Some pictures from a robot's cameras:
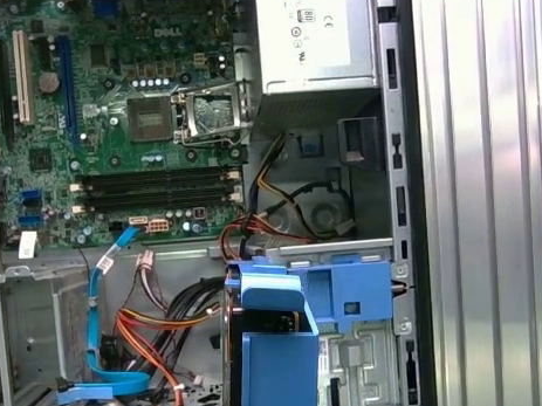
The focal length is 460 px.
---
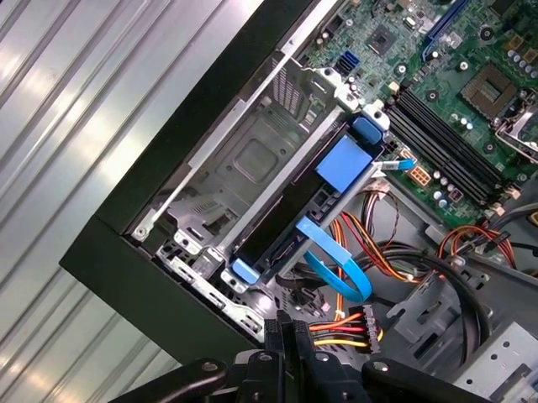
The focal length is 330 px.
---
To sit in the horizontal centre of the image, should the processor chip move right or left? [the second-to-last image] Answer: Right
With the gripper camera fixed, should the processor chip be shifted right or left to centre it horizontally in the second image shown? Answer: Left
